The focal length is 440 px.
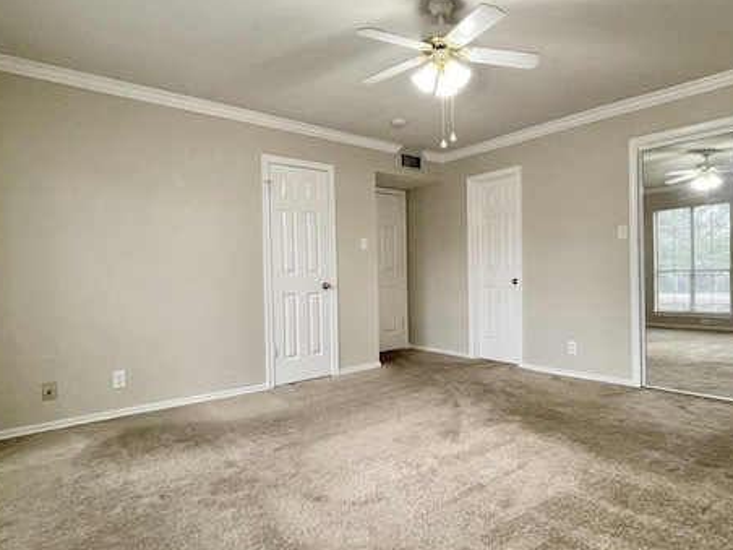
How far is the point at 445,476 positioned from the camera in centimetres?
242

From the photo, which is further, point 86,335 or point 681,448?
point 86,335

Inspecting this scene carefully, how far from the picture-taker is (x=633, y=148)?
3757 mm

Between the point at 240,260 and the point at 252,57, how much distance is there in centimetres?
183

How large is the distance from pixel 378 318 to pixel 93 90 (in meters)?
3.62

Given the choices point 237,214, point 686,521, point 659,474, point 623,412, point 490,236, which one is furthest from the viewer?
point 490,236

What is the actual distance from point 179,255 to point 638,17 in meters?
3.78

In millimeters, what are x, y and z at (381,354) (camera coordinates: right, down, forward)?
(241, 1030, 5944)

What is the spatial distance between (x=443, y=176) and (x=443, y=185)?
128 mm

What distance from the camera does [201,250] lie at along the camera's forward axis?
4.08 metres

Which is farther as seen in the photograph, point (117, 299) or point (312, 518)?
point (117, 299)

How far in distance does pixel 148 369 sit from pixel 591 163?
172 inches

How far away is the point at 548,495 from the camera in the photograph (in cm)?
213

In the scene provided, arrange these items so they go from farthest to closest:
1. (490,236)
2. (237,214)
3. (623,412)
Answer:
(490,236) > (237,214) > (623,412)

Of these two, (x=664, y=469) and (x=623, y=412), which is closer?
(x=664, y=469)

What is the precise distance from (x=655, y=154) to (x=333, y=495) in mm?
3783

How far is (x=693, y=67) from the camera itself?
9.90ft

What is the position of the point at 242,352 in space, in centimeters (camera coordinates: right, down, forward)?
(-110, 70, 430)

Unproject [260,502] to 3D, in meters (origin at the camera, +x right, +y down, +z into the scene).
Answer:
(-0.50, 1.10, 2.31)

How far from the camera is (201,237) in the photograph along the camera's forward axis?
4.08m

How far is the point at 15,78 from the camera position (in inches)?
133

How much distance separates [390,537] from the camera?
1.91 m

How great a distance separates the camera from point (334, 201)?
15.8 ft
